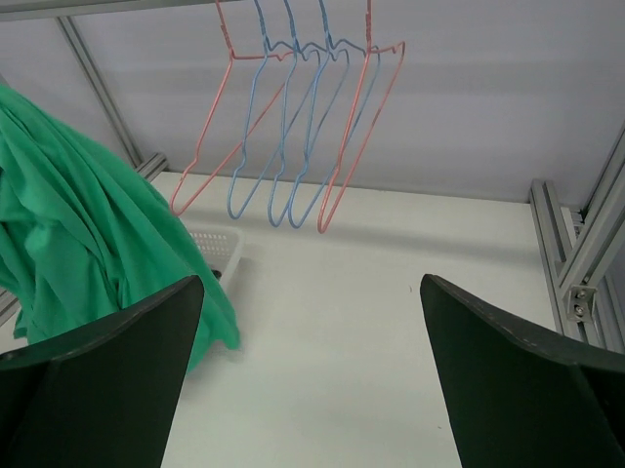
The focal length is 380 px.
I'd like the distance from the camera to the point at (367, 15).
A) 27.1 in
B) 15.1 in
A
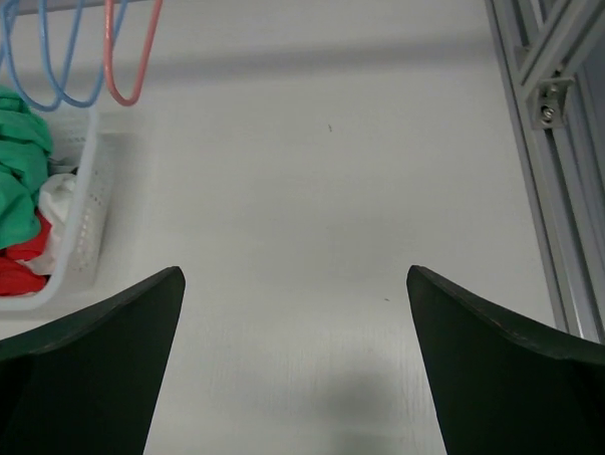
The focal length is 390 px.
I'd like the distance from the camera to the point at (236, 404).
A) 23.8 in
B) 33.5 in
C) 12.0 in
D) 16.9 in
D
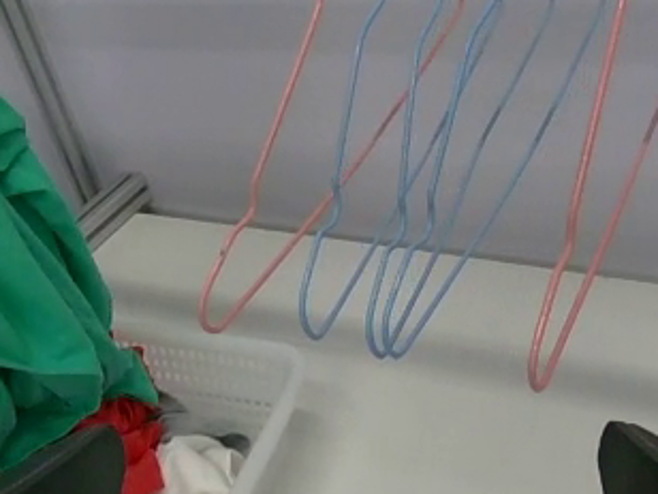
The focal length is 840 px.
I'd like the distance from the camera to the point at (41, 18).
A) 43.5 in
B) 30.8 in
A
